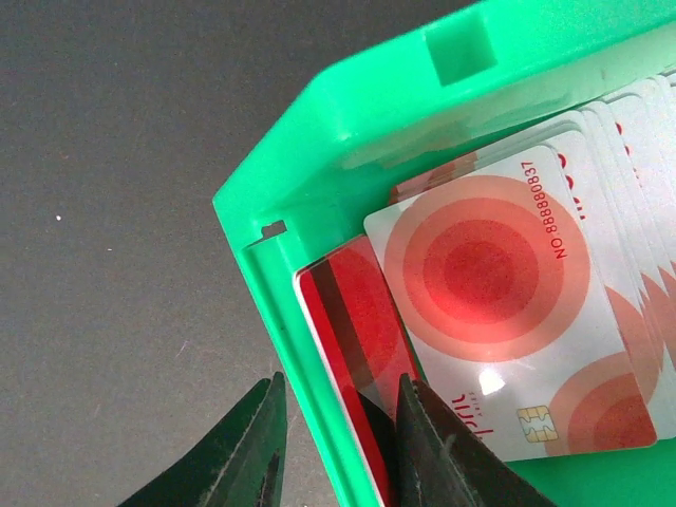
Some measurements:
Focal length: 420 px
- point (182, 367) depth from viewpoint: 0.149 m
- depth reading for point (163, 437): 0.154 m
- how much farther point (238, 108) is than point (579, 319): 0.035 m
